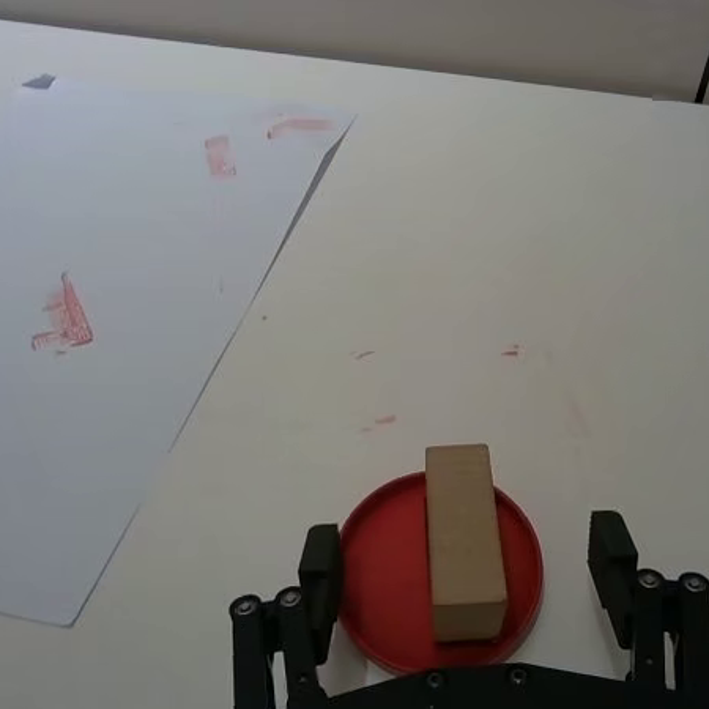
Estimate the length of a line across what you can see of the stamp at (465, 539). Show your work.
Physical size ≈ 5.2 cm
Opposite edges: (460, 444), (471, 639)
Size in the image = √((471 - 460)² + (639 - 444)²) = 195 px
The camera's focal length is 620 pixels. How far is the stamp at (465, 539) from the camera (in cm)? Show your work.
Depth = focal length · physical size / size in the image = 620 · 5.2 / 195 = 16.5 cm
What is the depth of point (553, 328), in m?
0.261
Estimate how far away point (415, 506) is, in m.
0.200
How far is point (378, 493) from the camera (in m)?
0.201
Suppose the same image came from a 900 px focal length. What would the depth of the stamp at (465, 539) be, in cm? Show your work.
Depth = focal length · physical size / size in the image = 900 · 5.2 / 195 = 24.0 cm
